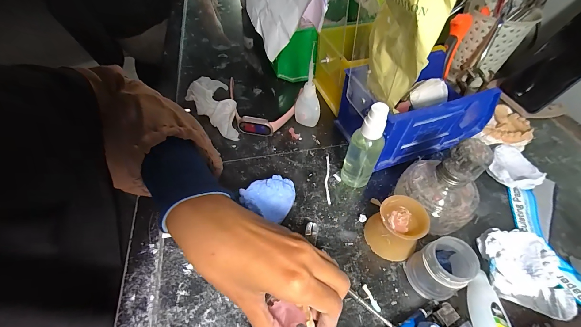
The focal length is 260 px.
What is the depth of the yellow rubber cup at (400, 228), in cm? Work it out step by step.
Opposite edges: (416, 200), (375, 253)
True span ≈ 6.7 cm
Span in pixels = √((416 − 375)² + (253 − 200)²) = 67 px
Depth = focal length × true span ÷ span in pixels = 260 × 6.7 ÷ 67 = 26.0 cm
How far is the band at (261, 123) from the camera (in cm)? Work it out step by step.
Opposite edges: (229, 85), (294, 114)
True span ≈ 10.6 cm
Span in pixels = √((294 − 229)² + (114 − 85)²) = 71 px
Depth = focal length × true span ÷ span in pixels = 260 × 10.6 ÷ 71 = 38.8 cm
